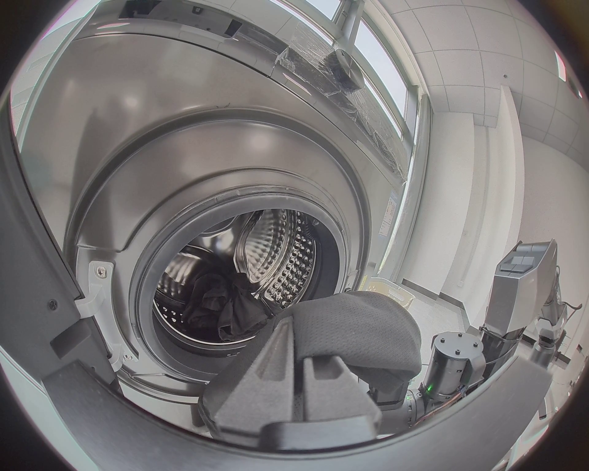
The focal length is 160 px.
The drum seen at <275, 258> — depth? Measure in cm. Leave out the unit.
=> 55.8
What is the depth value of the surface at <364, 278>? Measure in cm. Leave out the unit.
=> 35.2
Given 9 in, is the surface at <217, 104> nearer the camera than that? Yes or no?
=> yes
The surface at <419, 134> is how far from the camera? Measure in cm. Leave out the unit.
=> 154.8
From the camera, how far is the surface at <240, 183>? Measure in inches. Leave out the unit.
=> 5.4
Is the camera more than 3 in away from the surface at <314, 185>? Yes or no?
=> yes
